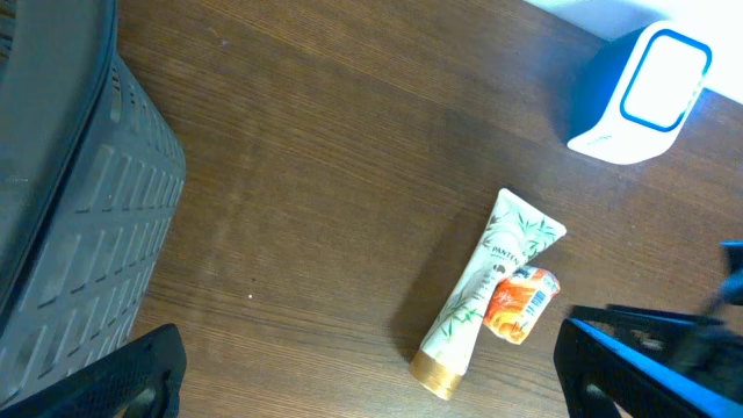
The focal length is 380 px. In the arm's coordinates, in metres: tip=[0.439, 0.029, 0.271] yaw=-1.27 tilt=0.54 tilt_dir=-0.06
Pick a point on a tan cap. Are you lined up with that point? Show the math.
Tan cap: pixel (432, 373)
Where the gripper would land: (312, 256)
Error right in the image ≈ 0.112 m
Error up in the image ≈ -0.107 m
Image right, in the arm's axes = (cos(yaw), sin(yaw)) = (cos(-1.27), sin(-1.27)) = (0.296, -0.955)
Image up, in the arm's axes = (-sin(yaw), cos(yaw)) = (0.955, 0.296)
Move = error right · image right + error up · image up = 0.112 · (0.296, -0.955) + (-0.107) · (0.955, 0.296) = (-0.069, -0.139) m
Goal = tip + move = (0.439, 0.029) + (-0.069, -0.139) = (0.370, -0.110) m
Distance to move = √((-0.069)² + (-0.139)²) = 0.155 m
Lined up (within 0.02 m)? 0.155 ≥ 0.02, so no
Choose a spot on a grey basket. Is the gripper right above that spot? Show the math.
Grey basket: pixel (86, 265)
Where the gripper would land: (312, 256)
Error right in the image ≈ -0.107 m
Error up in the image ≈ 0.012 m, ignoring height (the point only appears below the landing spot because of the viewpoint)
Image right, in the arm's axes = (cos(yaw), sin(yaw)) = (cos(-1.27), sin(-1.27)) = (0.296, -0.955)
Image up, in the arm's axes = (-sin(yaw), cos(yaw)) = (0.955, 0.296)
Move = error right · image right + error up · image up = -0.107 · (0.296, -0.955) + 0.012 · (0.955, 0.296) = (-0.020, 0.106) m
Goal = tip + move = (0.439, 0.029) + (-0.020, 0.106) = (0.419, 0.135) m
Distance to move = √((-0.020)² + 0.106²) = 0.108 m
Lined up (within 0.02 m)? 0.108 ≥ 0.02, so no
